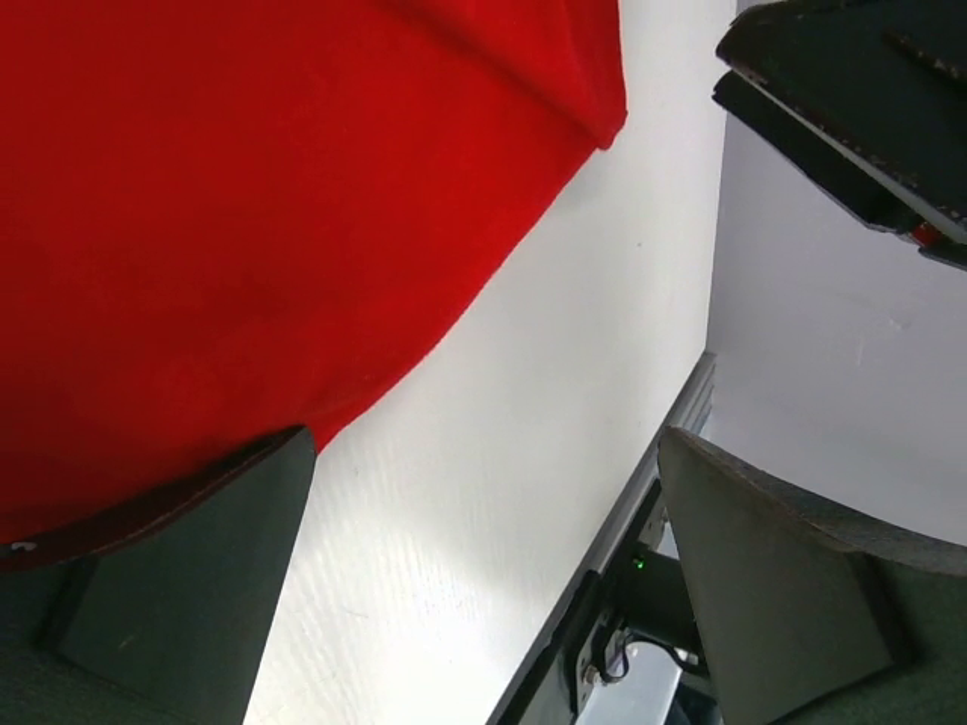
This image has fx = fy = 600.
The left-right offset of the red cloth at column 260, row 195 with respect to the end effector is 4cm to the left.
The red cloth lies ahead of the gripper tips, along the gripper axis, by 2cm.
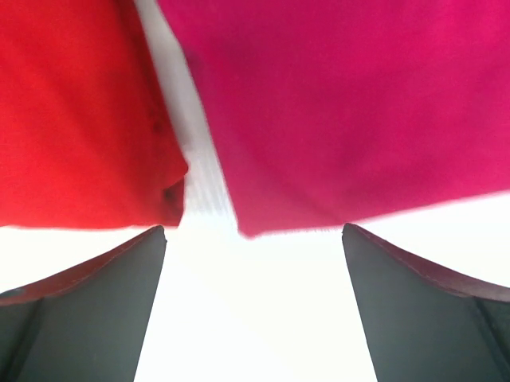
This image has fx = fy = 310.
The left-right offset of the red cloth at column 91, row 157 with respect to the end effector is 8cm to the left.
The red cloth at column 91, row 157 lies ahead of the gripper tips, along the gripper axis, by 3cm.
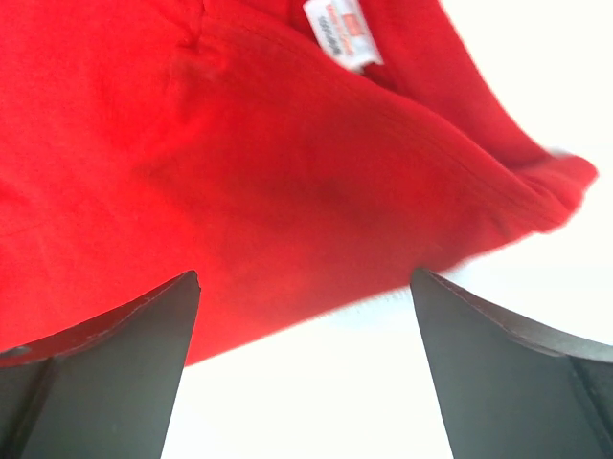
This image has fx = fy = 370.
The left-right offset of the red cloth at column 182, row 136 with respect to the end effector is 5cm to the left.
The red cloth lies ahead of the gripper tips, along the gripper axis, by 5cm.
